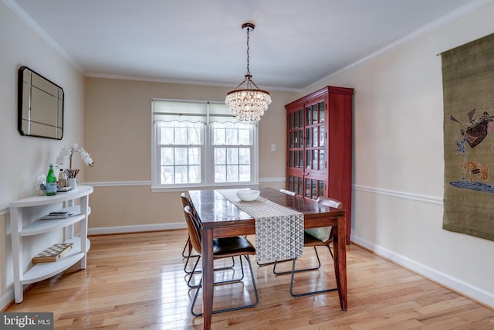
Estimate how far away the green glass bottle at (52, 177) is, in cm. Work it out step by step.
Edge pixels: (51, 163), (51, 195)
Physical size ≈ 30.4 cm
Size in the image = 195 - 163 = 32 px
Focal length ≈ 250 px
Depth = focal length · physical size / size in the image = 250 · 30.4 / 32 = 237.5 cm
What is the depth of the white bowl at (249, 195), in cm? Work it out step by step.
Edge pixels: (236, 194), (260, 194)
Physical size ≈ 22.7 cm
Size in the image = 260 - 236 = 24 px
Depth = focal length · physical size / size in the image = 250 · 22.7 / 24 = 236.5 cm
